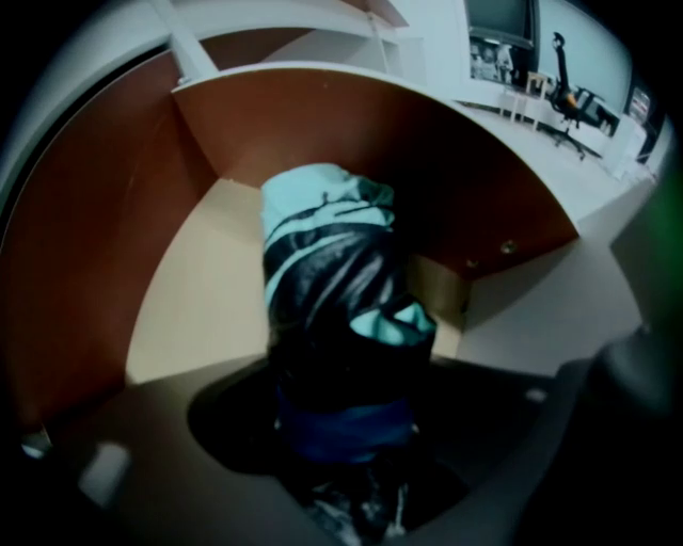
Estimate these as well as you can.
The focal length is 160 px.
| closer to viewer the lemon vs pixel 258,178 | Not in frame |
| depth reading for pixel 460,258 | 4.3 inches |
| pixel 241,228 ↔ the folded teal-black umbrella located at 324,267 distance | 3.6 inches |
